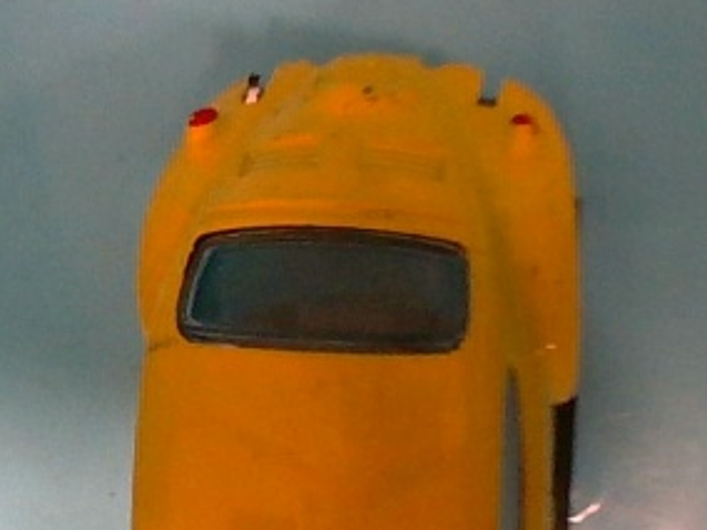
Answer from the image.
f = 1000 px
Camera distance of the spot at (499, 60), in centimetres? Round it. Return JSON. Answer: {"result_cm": 12}
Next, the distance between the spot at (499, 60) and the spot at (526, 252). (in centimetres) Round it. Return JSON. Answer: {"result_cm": 3}
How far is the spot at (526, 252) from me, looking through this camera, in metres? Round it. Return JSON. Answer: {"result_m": 0.10}
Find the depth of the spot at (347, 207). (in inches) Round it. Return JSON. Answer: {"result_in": 3}
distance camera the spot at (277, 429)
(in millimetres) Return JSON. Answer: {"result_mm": 82}
